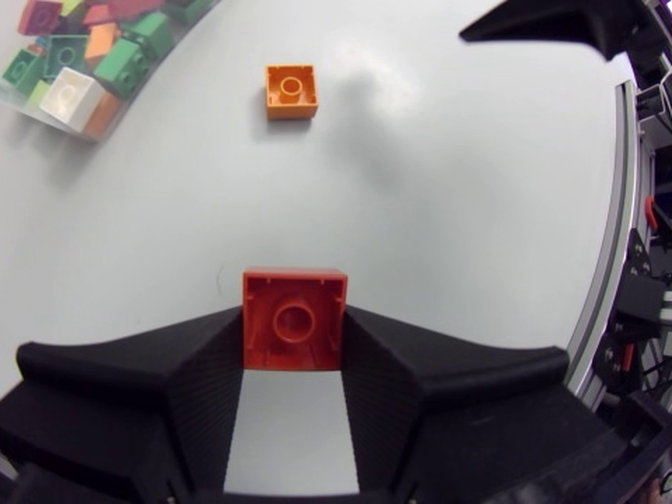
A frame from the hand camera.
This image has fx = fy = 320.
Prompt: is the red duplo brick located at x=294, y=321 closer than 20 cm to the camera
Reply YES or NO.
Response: YES.

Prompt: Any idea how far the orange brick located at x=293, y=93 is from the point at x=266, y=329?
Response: About 14.6 cm.

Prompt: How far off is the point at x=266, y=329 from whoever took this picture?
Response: About 10.0 cm.

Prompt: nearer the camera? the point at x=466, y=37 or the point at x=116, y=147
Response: The point at x=466, y=37.

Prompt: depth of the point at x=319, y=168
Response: About 20.1 cm.

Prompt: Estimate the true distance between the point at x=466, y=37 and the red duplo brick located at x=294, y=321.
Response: About 15.0 cm.

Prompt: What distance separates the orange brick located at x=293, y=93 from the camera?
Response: About 17.8 cm.

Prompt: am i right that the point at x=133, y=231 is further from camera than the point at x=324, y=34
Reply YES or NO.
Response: NO.

